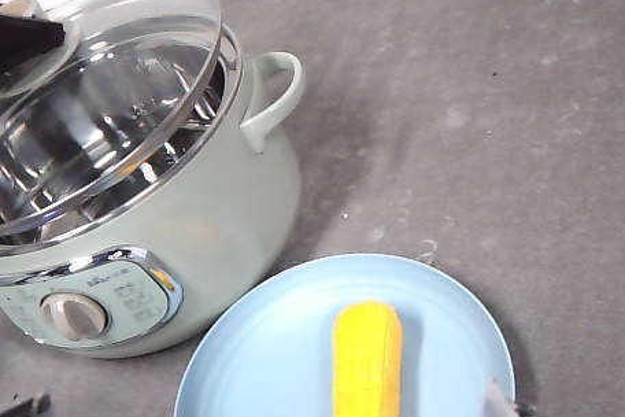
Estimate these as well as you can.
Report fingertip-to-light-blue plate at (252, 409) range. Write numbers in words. Ten inches.
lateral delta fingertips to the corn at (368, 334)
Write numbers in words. Right by two inches.
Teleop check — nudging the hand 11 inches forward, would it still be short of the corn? No.
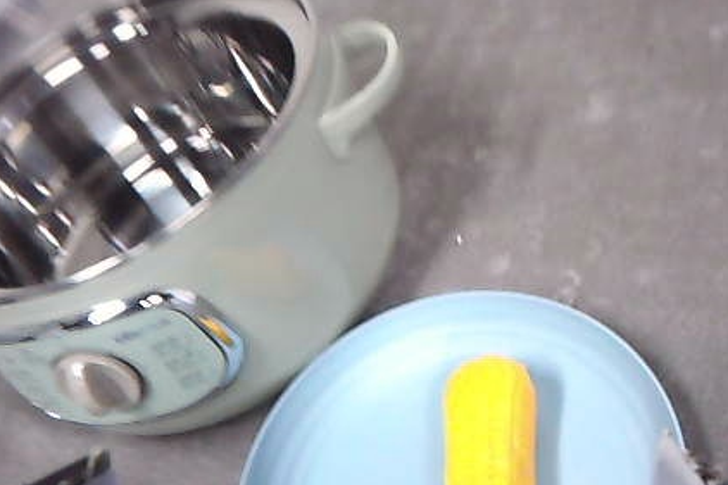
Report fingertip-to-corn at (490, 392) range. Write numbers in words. Eight inches.
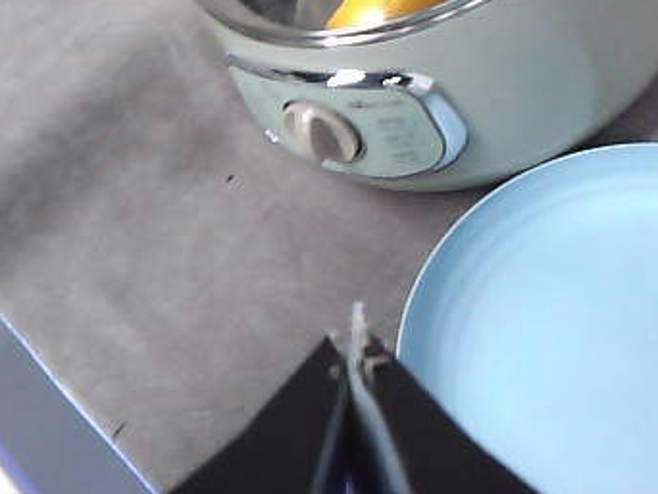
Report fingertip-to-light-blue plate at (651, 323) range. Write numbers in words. Eleven inches.
